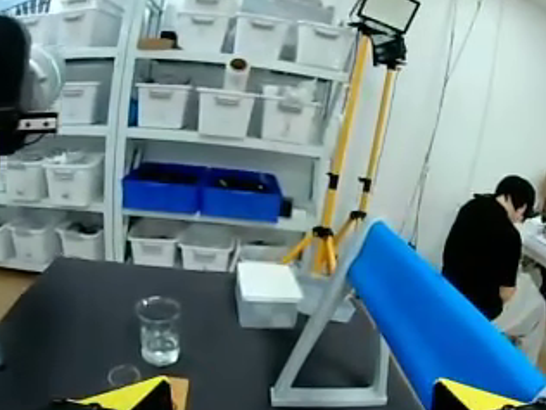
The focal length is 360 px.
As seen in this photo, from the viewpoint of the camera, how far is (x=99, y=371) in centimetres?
43.8

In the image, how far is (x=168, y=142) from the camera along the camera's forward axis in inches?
91.97

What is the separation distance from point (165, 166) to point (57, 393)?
203.9 centimetres

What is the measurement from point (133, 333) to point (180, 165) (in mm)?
1924

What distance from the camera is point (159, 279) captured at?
0.73 metres

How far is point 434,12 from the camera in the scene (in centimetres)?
222.0

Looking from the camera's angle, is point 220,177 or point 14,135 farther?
point 220,177

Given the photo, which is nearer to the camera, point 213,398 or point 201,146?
point 213,398

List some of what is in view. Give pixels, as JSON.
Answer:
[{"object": "beaker", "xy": [156, 326]}]

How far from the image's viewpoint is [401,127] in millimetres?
2423

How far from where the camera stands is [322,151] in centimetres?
193.3

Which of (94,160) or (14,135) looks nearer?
(14,135)

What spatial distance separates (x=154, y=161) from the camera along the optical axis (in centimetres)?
235.1

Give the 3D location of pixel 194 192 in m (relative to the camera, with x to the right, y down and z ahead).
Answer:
(-0.397, -0.067, 1.821)

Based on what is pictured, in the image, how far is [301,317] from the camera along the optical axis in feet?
2.15

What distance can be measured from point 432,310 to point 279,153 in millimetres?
2248

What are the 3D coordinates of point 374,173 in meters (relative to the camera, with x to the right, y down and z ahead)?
(0.587, -0.191, 2.083)

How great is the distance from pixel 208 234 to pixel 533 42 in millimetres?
3047
